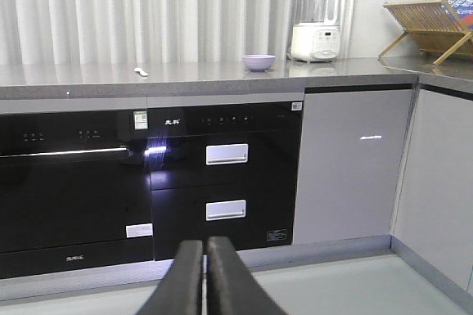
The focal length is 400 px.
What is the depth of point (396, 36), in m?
2.155
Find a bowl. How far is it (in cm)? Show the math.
Location: (259, 62)
Endpoints: (243, 63), (273, 63)
Size in the image = 273 − 243 = 30 px
Physical size ≈ 11.8 cm
Depth = focal length × physical size ÷ size in the image = 400 × 11.8 ÷ 30 = 157.3 cm
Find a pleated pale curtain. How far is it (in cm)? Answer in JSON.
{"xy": [113, 21], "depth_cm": 184.5}
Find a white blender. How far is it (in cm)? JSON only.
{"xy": [322, 25], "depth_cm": 185.8}
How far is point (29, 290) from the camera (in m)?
1.528
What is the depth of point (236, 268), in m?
0.097
